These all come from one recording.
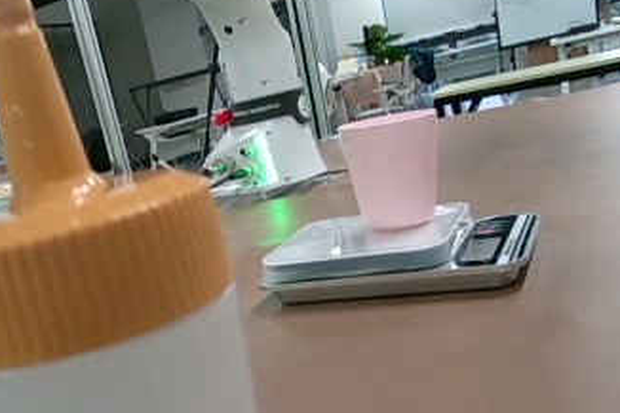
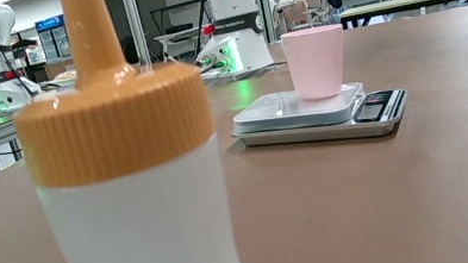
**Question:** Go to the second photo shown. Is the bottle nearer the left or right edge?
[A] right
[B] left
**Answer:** [B] left

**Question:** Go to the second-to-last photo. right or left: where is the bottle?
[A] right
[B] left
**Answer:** [B] left

